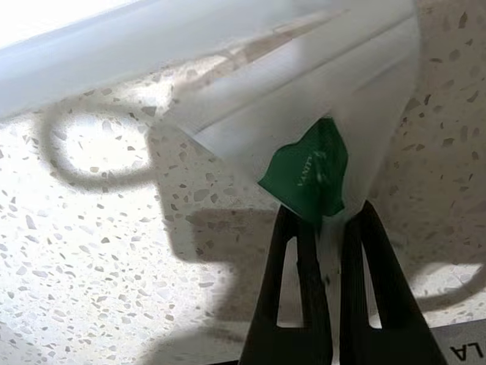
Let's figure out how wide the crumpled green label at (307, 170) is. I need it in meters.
0.023 m
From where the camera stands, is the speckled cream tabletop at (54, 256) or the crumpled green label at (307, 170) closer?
The crumpled green label
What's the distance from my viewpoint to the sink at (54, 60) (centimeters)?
9.9 cm
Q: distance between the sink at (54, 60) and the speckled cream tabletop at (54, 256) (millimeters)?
72 mm
